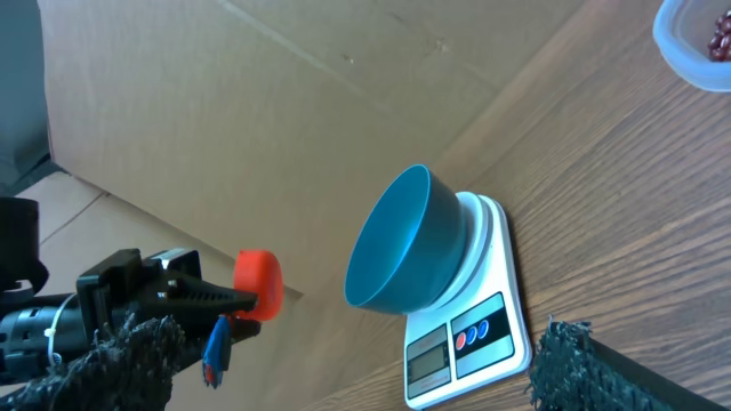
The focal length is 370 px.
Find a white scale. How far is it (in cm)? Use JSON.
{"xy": [468, 341], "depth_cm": 32.3}
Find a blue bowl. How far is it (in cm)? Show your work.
Location: (386, 290)
Opposite edges: (378, 310), (442, 183)
Size in pixels = sqrt((442 - 378)^2 + (310 - 183)^2) = 142 px
Real size ≈ 13.7 cm
Distance from the camera = focal length * real size / size in pixels = 370 * 13.7 / 142 = 35.7 cm
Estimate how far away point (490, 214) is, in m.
0.380
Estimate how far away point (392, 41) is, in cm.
56.9
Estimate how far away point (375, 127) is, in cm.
67.5
